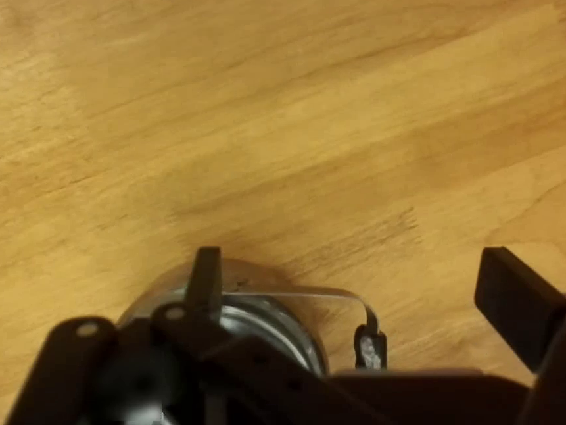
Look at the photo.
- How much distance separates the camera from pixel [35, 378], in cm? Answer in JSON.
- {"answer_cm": 9.0}
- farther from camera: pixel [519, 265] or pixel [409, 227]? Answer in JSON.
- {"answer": "pixel [409, 227]"}
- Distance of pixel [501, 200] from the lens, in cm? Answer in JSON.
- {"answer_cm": 27.8}
